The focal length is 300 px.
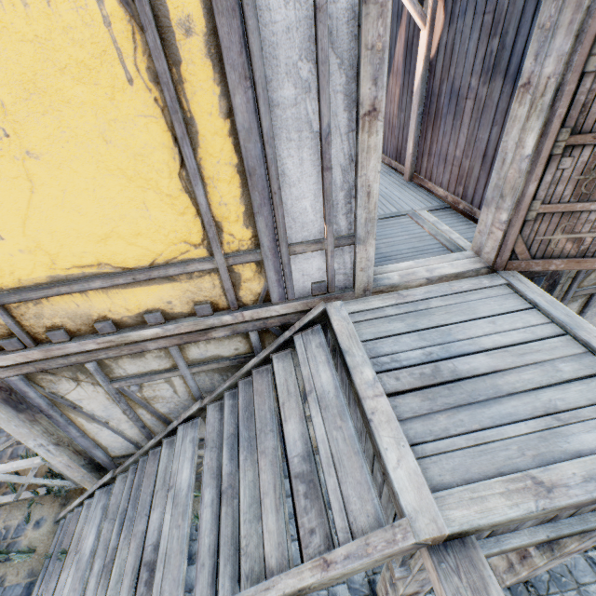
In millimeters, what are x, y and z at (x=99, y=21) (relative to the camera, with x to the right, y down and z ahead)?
(-1017, -1412, 1524)

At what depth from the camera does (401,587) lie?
2.17 metres

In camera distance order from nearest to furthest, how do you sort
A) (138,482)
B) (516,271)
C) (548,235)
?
(548,235), (516,271), (138,482)

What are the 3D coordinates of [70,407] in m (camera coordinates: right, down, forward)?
(-2.38, 1.15, 3.12)

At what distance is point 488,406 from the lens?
6.10 ft

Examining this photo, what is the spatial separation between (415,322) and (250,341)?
1.57m

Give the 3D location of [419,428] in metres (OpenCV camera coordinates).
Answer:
(0.73, 0.79, 1.79)

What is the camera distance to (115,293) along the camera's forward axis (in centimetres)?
247

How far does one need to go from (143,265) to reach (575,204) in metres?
3.51

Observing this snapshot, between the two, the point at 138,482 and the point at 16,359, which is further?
the point at 138,482

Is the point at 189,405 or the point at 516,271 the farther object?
the point at 189,405

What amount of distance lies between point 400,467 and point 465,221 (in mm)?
3554

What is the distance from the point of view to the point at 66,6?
4.83 feet

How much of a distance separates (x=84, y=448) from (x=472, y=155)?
6.00m

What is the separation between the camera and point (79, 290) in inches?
93.0

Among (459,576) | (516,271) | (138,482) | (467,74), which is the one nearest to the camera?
(459,576)

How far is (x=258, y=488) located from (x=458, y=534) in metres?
1.37

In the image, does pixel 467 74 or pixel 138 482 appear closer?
pixel 138 482

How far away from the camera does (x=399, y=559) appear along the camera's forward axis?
1782 mm

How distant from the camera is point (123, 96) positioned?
1.72 metres

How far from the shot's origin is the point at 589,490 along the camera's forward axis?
4.78 ft

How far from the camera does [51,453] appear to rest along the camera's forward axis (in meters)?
3.80

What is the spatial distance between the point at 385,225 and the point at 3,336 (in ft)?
14.0
